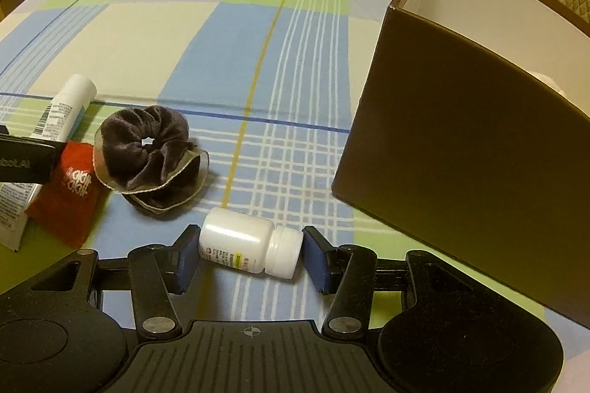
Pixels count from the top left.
In 'from the camera, the red packet at <64, 205> is on the ___ of the bottle at <244, 242>', which option is incorrect, right or left?
=> right
If the picture were mirrored horizontally, on which side of the bottle at <244, 242> would the red packet at <64, 205> show up, right or left?
=> right
